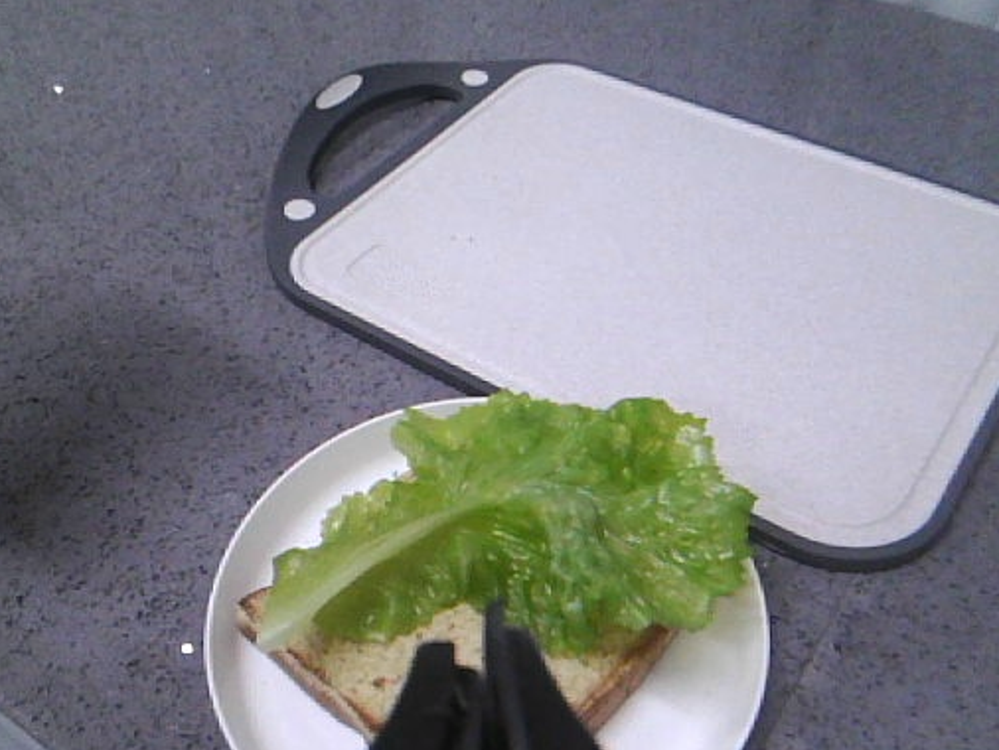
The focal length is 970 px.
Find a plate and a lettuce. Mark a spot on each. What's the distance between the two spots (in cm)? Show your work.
Plate: pixel (695, 705), depth ~ 30.9 cm
Lettuce: pixel (591, 518), depth ~ 29.9 cm
Offset across the image ~ 6.9 cm
Depth offset = 30.9 - 29.9 = 1.0 cm
Distance = sqrt(offset across the image**2 + depth offset**2) = sqrt(6.9**2 + 1.0**2) = 7.0 cm
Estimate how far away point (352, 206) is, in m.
0.489
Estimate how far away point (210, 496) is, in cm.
38.0
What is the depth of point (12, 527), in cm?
37.2
